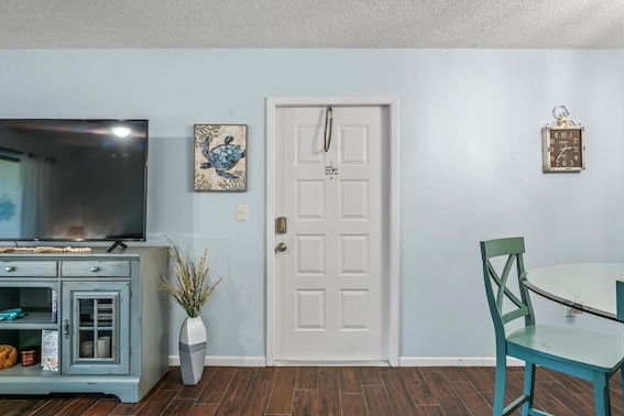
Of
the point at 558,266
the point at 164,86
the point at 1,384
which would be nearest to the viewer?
the point at 558,266

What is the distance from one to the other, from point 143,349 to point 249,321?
74 cm

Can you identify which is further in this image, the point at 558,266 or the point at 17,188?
the point at 17,188

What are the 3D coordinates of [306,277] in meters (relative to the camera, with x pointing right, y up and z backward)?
(-0.04, -0.53, -2.92)

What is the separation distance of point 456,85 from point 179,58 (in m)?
2.06

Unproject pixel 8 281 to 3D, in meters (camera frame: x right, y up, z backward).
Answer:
(-1.85, -0.45, -2.42)

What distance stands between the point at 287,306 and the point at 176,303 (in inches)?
32.3

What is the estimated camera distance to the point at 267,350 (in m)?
2.85

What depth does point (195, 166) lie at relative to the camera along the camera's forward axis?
286 centimetres

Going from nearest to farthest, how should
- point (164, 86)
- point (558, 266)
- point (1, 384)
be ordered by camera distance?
1. point (558, 266)
2. point (1, 384)
3. point (164, 86)

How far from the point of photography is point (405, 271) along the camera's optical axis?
9.30 feet

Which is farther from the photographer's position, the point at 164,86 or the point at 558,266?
the point at 164,86

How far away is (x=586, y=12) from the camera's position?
2.26m

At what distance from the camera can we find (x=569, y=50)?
9.19 feet

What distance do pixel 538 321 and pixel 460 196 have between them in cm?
110

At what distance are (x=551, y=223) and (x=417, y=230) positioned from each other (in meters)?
1.00

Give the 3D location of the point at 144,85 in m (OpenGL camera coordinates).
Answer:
(-1.24, 0.91, -2.92)

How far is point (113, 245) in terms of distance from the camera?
8.32 feet

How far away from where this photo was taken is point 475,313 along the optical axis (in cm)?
281

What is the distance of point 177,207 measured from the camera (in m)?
2.91

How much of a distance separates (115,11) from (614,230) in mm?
3705

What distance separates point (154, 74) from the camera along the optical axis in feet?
9.58
